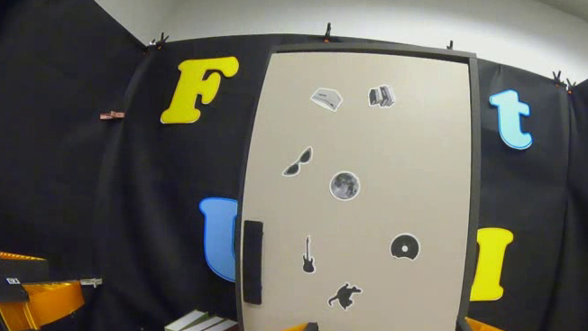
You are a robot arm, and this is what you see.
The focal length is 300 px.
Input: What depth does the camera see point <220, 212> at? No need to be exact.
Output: 89 cm
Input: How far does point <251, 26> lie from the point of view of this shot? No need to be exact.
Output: 117 cm
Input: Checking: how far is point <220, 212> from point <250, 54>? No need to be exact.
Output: 66 cm
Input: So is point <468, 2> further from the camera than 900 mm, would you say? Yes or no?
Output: yes
